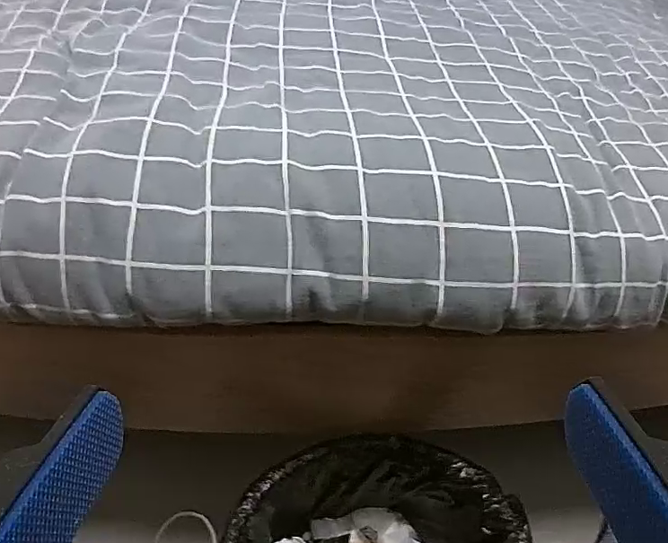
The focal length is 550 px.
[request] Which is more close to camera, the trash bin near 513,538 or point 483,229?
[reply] point 483,229
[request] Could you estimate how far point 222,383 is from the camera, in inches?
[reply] 17.0 in
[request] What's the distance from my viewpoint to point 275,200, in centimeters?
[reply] 33.6 cm
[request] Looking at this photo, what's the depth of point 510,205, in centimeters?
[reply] 35.3 cm
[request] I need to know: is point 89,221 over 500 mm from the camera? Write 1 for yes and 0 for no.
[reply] 0
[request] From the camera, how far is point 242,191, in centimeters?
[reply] 33.6 cm
